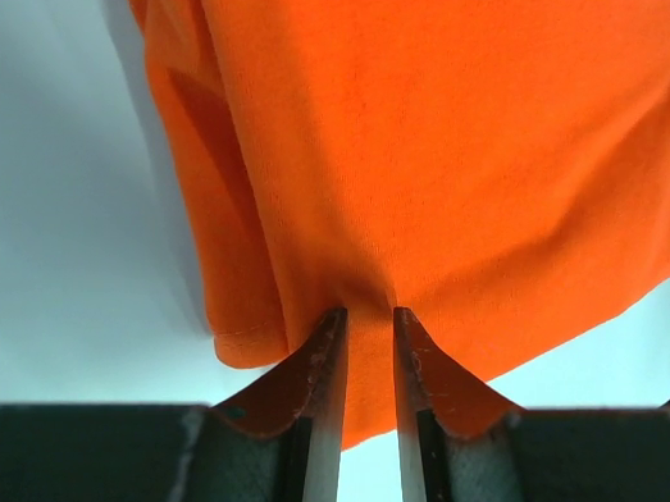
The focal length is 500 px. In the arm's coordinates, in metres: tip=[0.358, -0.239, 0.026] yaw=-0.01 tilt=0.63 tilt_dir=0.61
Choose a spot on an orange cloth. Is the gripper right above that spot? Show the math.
Orange cloth: at (473, 129)
Spot straight below the gripper: (351, 302)
Offset right in the picture ≈ 0.045 m
Offset up in the picture ≈ 0.047 m
Picture right, in the arm's axes = (cos(yaw), sin(yaw)) = (cos(-0.01), sin(-0.01)) = (1.000, -0.010)
Picture up, in the arm's axes = (-sin(yaw), cos(yaw)) = (0.010, 1.000)
Move = offset right × picture right + offset up × picture up = 0.045 × (1.000, -0.010) + 0.047 × (0.010, 1.000) = (0.045, 0.047) m
New position = tip + move = (0.358, -0.239) + (0.045, 0.047) = (0.403, -0.192) m
Distance to move = √(0.045² + 0.047²) = 0.065 m
Lined up (within 0.02 m)? 0.065 ≥ 0.02, so no
